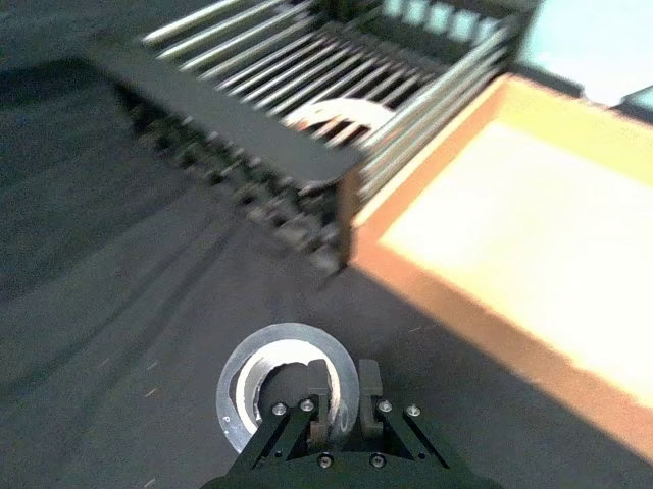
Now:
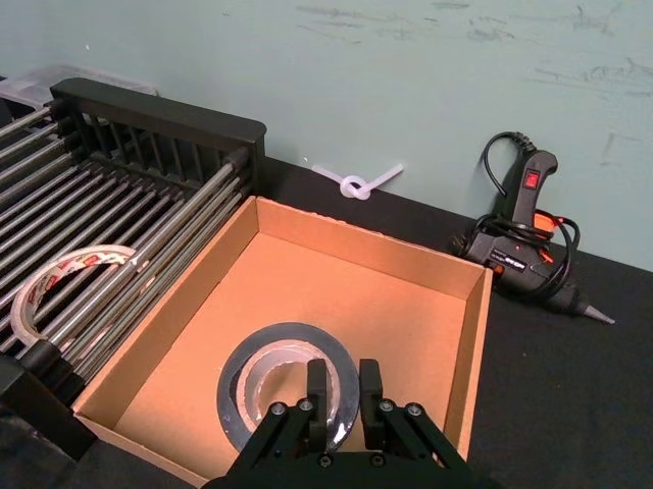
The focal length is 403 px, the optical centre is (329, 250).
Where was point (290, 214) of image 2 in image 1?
[543, 100]
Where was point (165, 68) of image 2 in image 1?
out of view
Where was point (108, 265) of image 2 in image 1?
[348, 123]
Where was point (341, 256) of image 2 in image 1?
[587, 156]
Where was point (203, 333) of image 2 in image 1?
[441, 200]
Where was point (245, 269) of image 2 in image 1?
[479, 151]
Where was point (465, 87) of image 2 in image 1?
out of view
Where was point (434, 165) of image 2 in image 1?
out of view
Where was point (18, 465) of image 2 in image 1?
[285, 267]
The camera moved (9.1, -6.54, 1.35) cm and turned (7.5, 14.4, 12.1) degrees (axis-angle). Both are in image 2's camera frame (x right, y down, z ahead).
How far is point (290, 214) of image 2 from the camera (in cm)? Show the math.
Match in image 1: (543, 100)
Lens distortion: small
Without the rotation = (543, 100) rotated by (-7.5, -14.4, -12.1) degrees = (395, 141)
Disparity in x = 395 - 290 = 105 px
Pixels from centre = 395 - 329 = 66 px
Depth = (focal length * move right - pixels from centre * move ahead) / disparity = (403 * 9.1 - 66 * 1.35) / 105 = (3667.3 - 89.1) / 105 = 3578.2 / 105 = 34.1 cm
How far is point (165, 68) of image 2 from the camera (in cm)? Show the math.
Match in image 1: out of view, so can't triangulate
Estimated depth: about 43.2 cm
